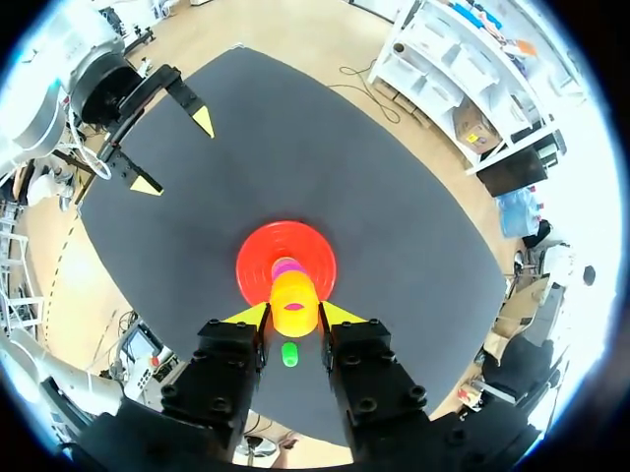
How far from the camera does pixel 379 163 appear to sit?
400 mm

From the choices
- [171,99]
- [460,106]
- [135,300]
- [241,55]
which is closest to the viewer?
[135,300]

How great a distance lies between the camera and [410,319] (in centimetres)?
36.8

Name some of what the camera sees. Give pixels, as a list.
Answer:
- orange cylinder (293, 304)

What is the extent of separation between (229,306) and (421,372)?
46.7 centimetres

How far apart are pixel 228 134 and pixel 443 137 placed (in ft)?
5.403

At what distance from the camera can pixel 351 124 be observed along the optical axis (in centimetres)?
40.5

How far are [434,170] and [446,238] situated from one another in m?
1.119

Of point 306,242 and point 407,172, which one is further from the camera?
point 407,172

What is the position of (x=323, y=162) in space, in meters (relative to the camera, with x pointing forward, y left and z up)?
(0.387, -0.040, 0.129)

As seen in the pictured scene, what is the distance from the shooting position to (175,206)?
0.347 meters

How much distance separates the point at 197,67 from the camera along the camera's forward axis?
121.1 cm

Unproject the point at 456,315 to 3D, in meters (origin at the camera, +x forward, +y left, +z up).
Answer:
(0.380, -0.381, -0.213)

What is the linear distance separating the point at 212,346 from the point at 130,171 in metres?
0.204

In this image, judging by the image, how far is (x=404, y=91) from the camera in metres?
1.112

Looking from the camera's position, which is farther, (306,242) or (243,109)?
(243,109)

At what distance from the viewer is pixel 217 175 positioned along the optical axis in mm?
363

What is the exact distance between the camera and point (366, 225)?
381 mm
